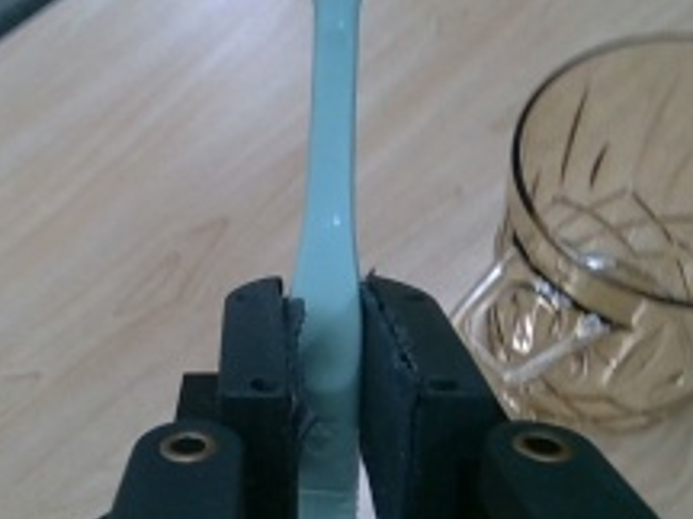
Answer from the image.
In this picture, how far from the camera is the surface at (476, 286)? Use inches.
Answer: 10.5 inches
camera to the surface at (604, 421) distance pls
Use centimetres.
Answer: 22.1 centimetres
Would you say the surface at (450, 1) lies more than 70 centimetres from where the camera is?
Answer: no
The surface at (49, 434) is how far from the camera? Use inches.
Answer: 9.7 inches
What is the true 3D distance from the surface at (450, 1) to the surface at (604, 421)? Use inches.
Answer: 8.7 inches
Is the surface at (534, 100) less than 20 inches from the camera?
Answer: yes
